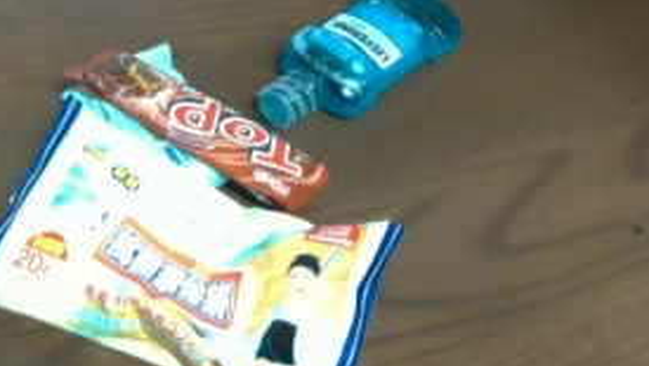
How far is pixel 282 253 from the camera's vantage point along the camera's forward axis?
0.419 meters

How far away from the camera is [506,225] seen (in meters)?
0.531

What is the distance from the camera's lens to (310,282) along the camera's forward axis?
41.0 centimetres

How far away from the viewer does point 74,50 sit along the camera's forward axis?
0.545m

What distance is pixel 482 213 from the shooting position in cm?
53.4

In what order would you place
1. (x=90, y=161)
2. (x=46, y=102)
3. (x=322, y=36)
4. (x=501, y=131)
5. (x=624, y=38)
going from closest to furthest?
(x=90, y=161) → (x=46, y=102) → (x=322, y=36) → (x=501, y=131) → (x=624, y=38)

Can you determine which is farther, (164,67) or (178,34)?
(178,34)

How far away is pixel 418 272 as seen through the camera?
19.45 inches

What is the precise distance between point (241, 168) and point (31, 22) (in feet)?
0.729

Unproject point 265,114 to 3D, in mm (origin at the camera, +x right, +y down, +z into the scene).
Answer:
(-42, -47, 529)

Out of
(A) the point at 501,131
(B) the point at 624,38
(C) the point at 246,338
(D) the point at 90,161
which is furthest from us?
(B) the point at 624,38

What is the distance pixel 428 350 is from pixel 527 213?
0.133 m

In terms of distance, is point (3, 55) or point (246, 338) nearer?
point (246, 338)

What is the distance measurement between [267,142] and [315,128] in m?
0.072

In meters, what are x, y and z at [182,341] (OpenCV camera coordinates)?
(-0.074, 0.082, 0.394)

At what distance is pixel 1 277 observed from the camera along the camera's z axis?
400mm

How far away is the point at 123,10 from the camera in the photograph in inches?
22.88

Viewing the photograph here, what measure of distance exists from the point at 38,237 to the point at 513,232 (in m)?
0.303

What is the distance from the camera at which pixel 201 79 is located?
55.3cm

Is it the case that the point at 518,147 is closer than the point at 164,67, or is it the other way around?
the point at 164,67

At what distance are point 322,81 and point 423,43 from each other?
92 millimetres

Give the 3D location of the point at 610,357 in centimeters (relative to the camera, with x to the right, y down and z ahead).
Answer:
(16.2, 10.1, 48.6)

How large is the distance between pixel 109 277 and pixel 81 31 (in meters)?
0.239
